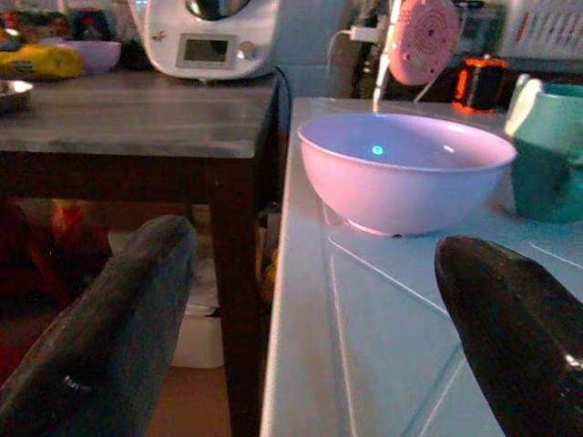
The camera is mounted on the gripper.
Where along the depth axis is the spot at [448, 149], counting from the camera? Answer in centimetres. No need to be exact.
Around 29 centimetres

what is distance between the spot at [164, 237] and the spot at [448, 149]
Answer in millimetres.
Around 268 millimetres

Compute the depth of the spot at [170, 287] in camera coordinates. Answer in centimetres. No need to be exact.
Around 8 centimetres

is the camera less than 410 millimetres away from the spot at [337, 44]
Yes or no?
No

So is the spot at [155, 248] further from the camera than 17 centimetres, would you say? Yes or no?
No

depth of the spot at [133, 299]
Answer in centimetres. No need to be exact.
Around 6 centimetres

